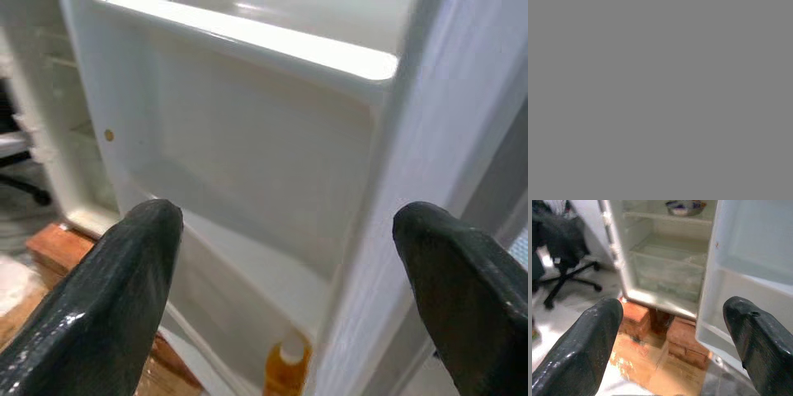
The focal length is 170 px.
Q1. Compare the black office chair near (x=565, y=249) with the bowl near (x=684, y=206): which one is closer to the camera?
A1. It's the bowl.

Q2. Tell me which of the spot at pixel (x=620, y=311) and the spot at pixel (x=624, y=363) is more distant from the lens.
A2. My answer is the spot at pixel (x=624, y=363).

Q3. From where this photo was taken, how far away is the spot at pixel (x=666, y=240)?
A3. Depth: 89.3 centimeters.

